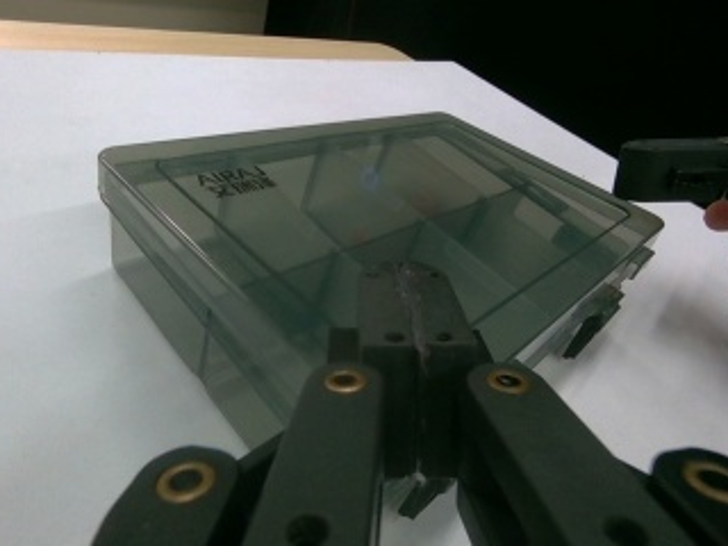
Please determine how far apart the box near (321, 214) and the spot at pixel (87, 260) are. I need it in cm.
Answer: Around 8.8cm.
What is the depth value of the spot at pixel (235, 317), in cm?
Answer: 12.9cm.
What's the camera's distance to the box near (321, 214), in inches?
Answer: Approximately 7.1in.
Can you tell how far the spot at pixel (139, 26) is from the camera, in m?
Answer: 1.406m from the camera.
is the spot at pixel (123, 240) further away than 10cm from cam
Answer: yes
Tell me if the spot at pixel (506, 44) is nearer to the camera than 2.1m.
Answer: yes
